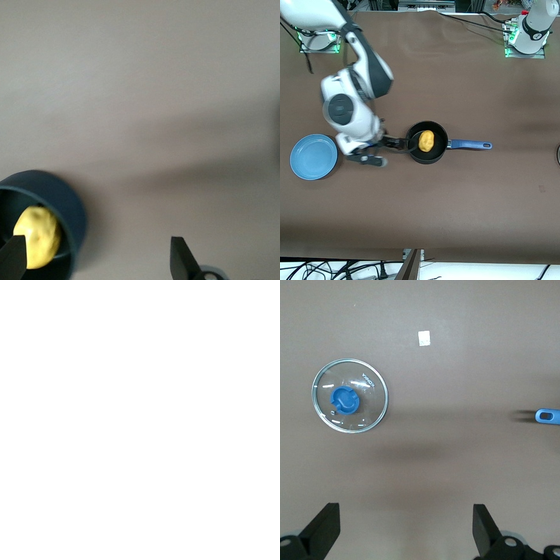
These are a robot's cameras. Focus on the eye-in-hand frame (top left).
Measured from the fingertips, the pot at pixel 71,215 is 0.171 m away.
The straight-line distance between the gripper tips and the potato at pixel 37,235 is 0.202 m.
